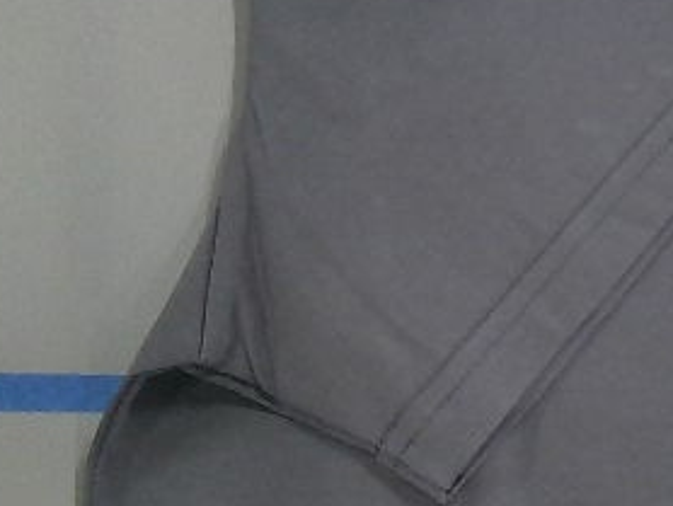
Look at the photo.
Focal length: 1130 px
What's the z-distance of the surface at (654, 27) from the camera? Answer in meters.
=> 0.342 meters.
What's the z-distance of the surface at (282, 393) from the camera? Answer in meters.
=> 0.306 meters.
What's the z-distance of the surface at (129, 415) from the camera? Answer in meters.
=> 0.304 meters.
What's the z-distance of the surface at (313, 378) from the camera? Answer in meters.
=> 0.308 meters.
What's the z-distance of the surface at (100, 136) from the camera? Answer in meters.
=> 0.328 meters.
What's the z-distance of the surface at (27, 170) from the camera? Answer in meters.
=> 0.324 meters.
